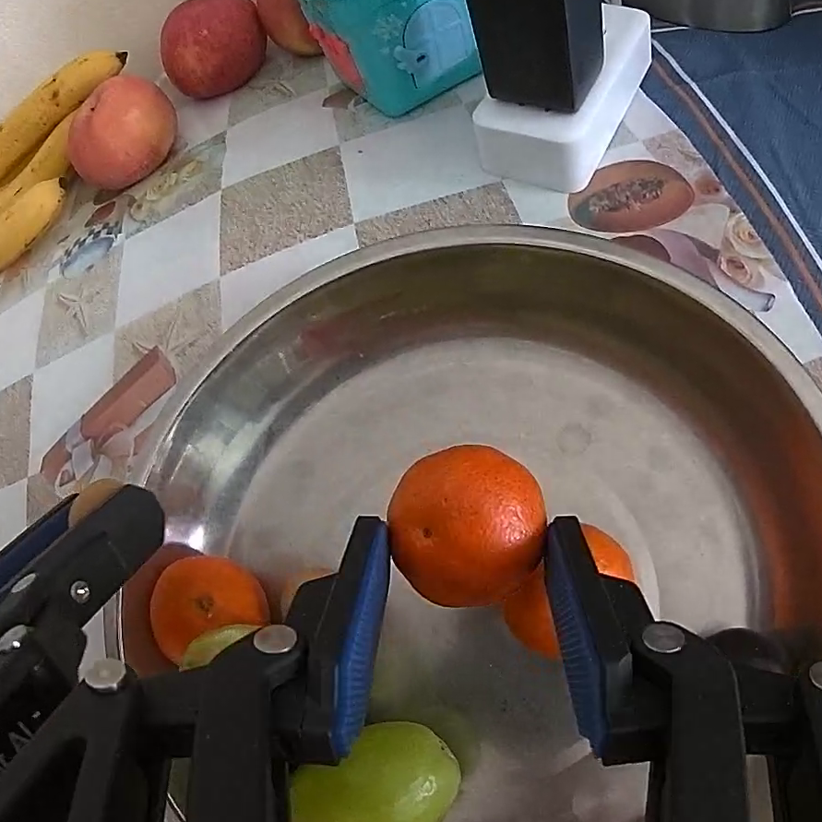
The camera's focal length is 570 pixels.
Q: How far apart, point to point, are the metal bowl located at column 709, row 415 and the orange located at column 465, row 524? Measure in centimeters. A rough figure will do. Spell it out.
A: Nine centimetres.
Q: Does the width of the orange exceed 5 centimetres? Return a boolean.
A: False
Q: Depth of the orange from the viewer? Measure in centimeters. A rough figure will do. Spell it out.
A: Eleven centimetres.
